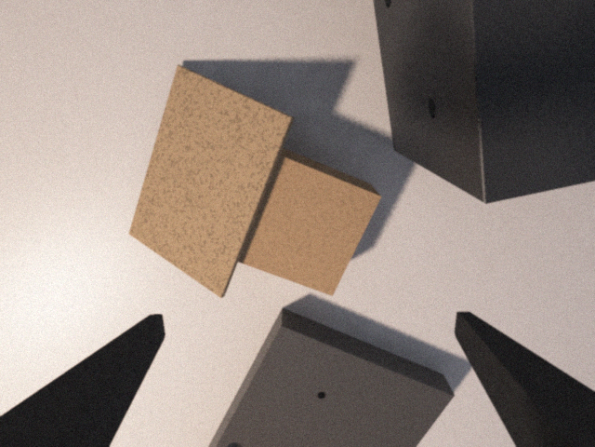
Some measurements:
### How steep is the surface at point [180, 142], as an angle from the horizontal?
28°

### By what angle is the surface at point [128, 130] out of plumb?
90°

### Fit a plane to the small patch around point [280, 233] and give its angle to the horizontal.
0°

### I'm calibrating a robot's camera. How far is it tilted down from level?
71°

